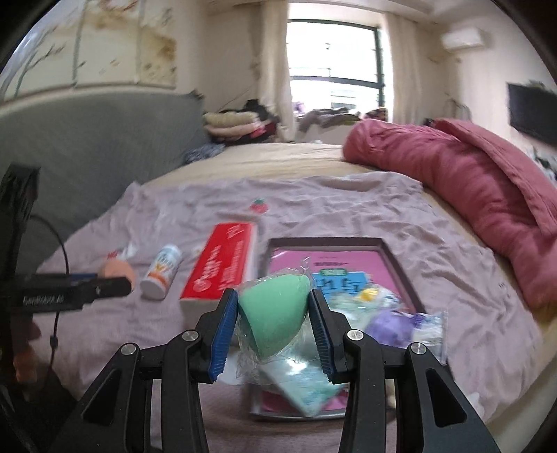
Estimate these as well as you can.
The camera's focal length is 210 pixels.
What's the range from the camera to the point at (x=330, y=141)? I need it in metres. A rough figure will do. 2.74
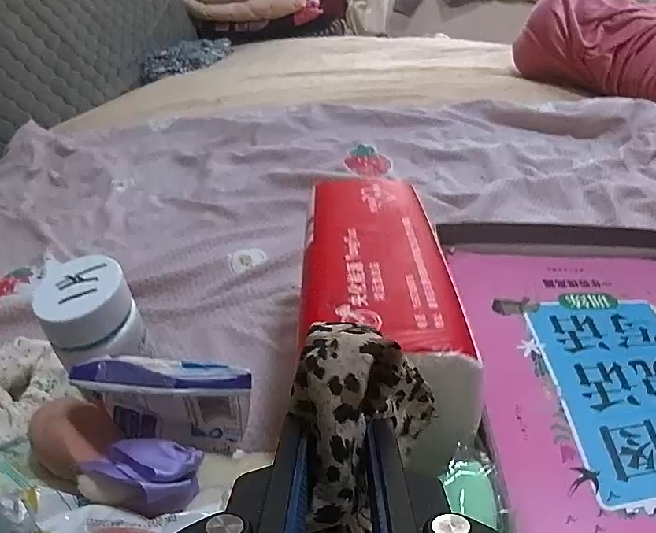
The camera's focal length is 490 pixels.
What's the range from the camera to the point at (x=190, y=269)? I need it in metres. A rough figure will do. 0.38
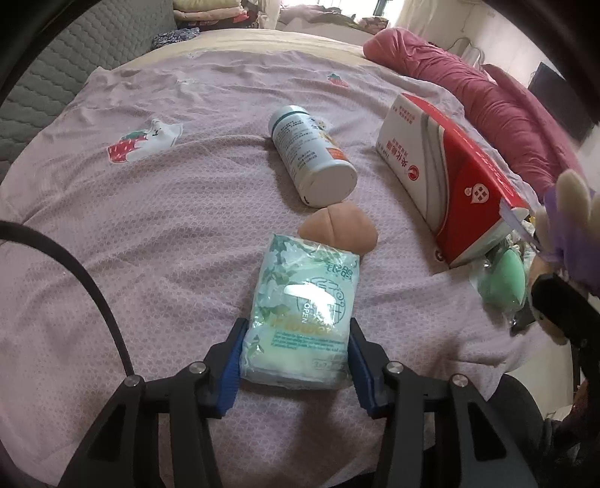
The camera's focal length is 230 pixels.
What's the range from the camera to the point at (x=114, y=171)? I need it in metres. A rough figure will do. 0.15
